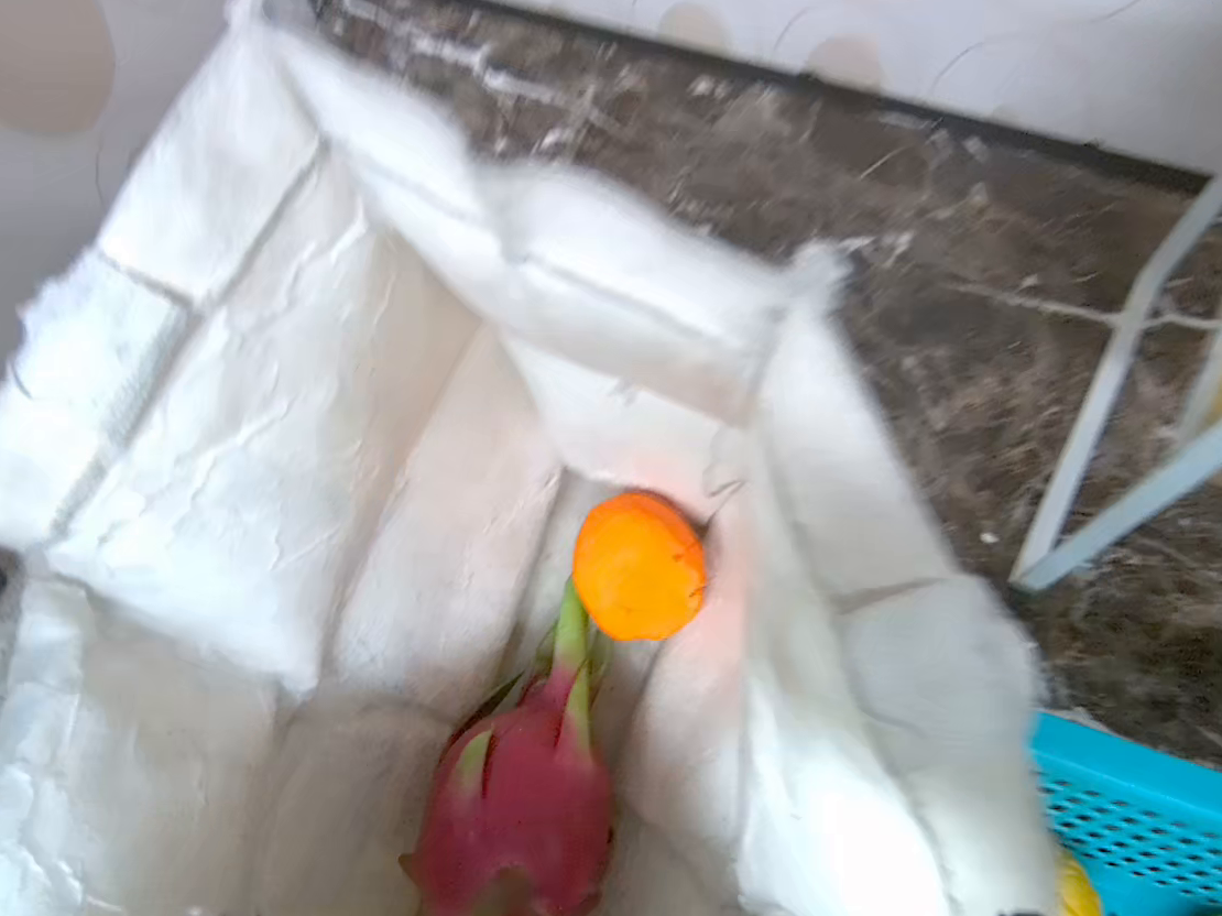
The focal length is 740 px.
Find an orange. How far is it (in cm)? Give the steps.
Location: (640, 568)
Endpoints: (573, 566), (707, 566)
Size in the image = 707 - 573 = 134 px
Physical size ≈ 6.6 cm
Depth = focal length × physical size / size in the image = 740 × 6.6 / 134 = 36.4 cm
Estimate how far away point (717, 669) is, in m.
0.348
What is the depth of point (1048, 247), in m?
0.449
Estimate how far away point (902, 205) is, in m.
0.468
